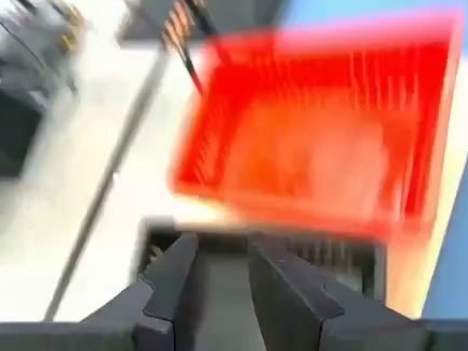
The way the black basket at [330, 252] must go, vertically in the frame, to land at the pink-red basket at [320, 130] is up.
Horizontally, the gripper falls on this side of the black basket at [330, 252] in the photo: left
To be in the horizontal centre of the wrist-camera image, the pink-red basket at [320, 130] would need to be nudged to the left.
